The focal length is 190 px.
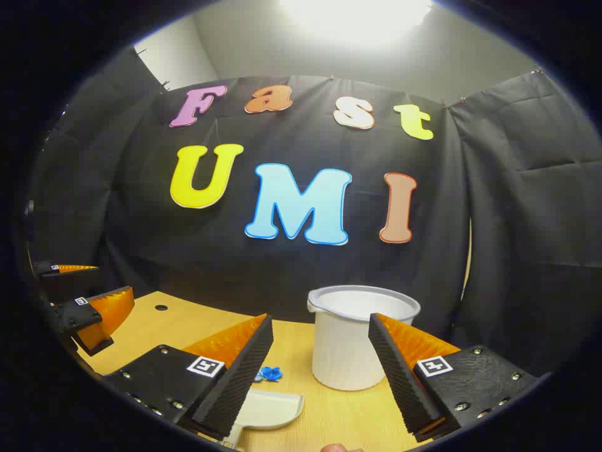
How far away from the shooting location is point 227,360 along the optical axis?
66 mm

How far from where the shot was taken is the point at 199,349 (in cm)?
7.0

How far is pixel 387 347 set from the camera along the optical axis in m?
0.079

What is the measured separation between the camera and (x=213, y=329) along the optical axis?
0.468 meters

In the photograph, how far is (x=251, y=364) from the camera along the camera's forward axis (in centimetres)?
7.7

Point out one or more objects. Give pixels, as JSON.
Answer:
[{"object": "white garbage bin", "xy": [358, 339]}]

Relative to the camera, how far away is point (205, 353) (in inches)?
2.63

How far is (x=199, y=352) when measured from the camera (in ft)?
0.217
